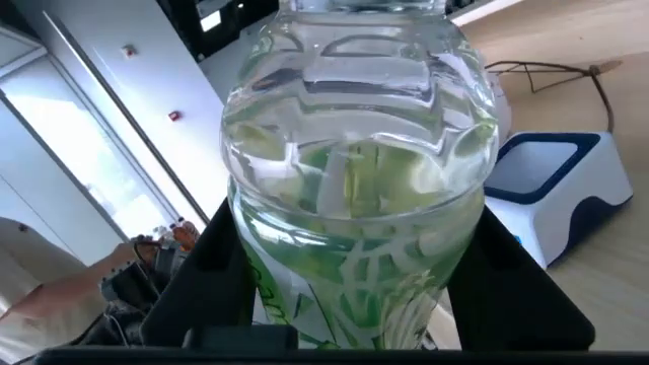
(1) how much deeper in the frame is the point at x=603, y=189 than the point at x=630, y=327
Solution: by 6.5cm
(2) How far does the camera sit from the point at x=589, y=92?
Solution: Roughly 47.3cm.
(3) Figure out whether the point at x=508, y=124 or the point at x=578, y=197 is nearer the camera.
Solution: It's the point at x=578, y=197.
(4) What distance separates the point at x=622, y=28 from the camera?
Solution: It's 50.6cm away.
(5) Looking at this photo, what's the depth of the point at x=600, y=87?
Solution: It's about 46.4cm away.
